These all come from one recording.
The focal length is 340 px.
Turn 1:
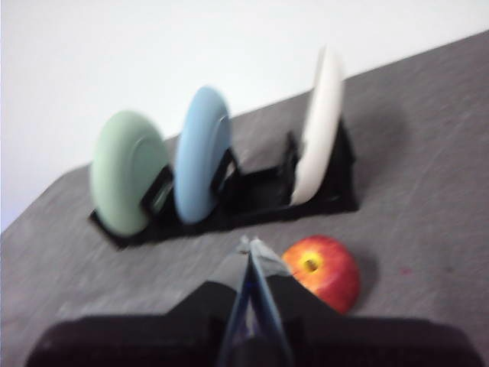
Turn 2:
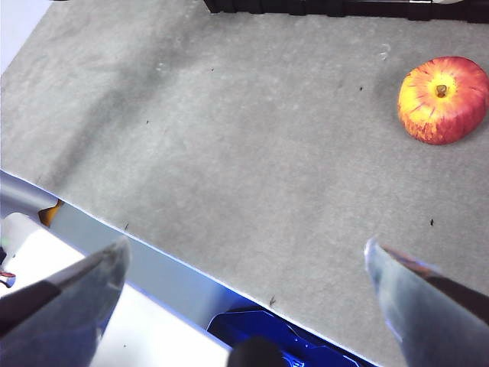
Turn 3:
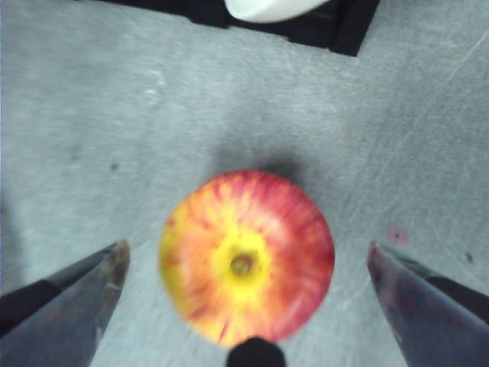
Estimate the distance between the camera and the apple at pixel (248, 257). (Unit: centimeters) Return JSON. {"answer_cm": 12.6}
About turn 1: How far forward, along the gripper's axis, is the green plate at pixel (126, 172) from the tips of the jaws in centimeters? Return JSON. {"answer_cm": 32.9}
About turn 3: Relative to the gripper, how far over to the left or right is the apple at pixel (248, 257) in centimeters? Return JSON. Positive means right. {"right_cm": -0.1}
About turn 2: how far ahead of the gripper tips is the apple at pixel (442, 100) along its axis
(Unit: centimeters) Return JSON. {"answer_cm": 17.2}
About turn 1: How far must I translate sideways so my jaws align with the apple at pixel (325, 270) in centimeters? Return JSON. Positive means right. {"right_cm": 6.4}
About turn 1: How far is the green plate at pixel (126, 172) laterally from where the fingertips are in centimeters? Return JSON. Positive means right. {"right_cm": -16.8}
